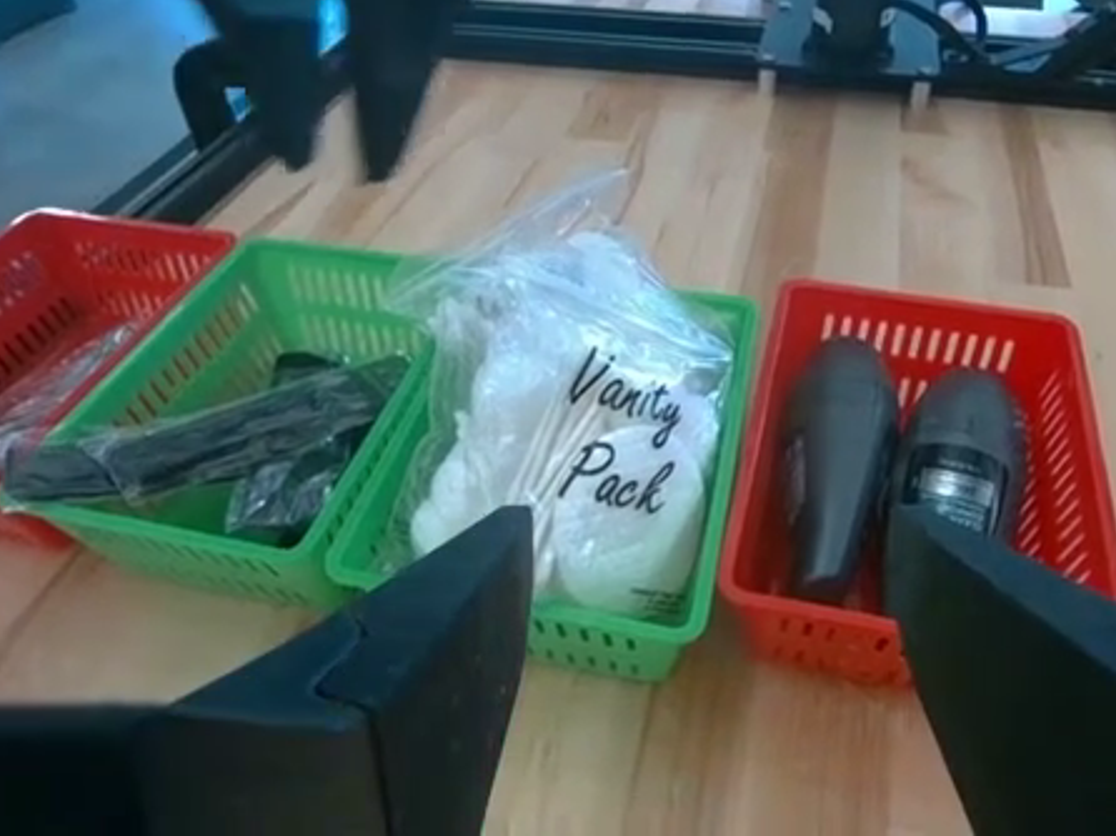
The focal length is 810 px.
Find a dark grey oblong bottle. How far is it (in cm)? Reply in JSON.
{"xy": [837, 424], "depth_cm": 29.2}
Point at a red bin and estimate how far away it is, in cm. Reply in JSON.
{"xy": [932, 334], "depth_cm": 32.4}
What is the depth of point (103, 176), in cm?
227.2
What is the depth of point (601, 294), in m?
0.277
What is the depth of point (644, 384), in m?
0.247
